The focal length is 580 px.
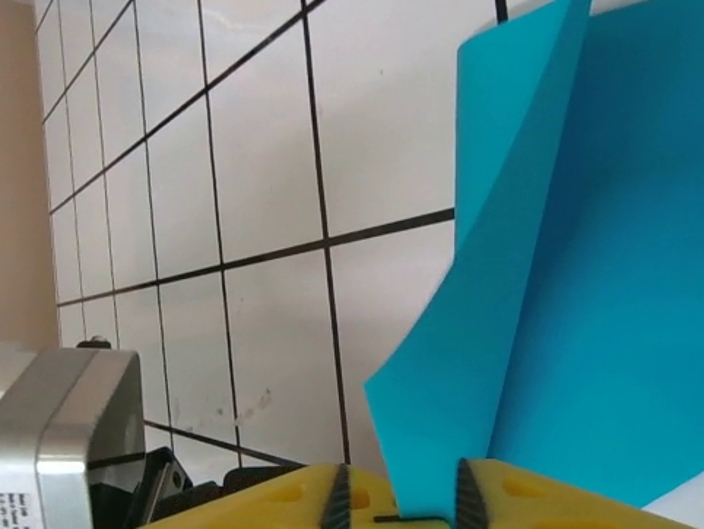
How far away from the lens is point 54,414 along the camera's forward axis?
134 millimetres

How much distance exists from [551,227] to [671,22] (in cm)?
5.7

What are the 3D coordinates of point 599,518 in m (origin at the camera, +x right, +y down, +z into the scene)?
(0.030, 0.031, 0.067)

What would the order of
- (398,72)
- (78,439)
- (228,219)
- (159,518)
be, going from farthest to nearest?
(228,219) > (398,72) > (159,518) > (78,439)

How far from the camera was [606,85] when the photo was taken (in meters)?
0.145

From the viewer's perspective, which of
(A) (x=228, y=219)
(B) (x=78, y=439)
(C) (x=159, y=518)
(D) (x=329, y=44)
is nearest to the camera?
(B) (x=78, y=439)

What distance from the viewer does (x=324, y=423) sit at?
252 mm

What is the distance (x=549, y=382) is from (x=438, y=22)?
4.75 inches

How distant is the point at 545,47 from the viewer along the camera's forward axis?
158 mm

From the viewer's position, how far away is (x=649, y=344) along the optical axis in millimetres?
138

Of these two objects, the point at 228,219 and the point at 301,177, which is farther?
the point at 228,219

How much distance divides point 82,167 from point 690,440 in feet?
1.767

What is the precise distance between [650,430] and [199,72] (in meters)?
0.298

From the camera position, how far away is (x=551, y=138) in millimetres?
141

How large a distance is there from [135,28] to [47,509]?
1.209 feet

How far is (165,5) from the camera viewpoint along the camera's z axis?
0.371 m

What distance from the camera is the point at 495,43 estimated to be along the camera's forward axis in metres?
0.172

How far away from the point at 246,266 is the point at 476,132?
160 mm

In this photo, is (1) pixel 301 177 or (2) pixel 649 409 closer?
(2) pixel 649 409

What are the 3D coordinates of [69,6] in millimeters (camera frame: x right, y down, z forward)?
(-259, -237, 551)

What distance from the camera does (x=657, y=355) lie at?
0.136 m

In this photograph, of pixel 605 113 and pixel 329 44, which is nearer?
pixel 605 113

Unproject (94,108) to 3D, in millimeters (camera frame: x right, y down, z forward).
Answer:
(-217, -131, 503)
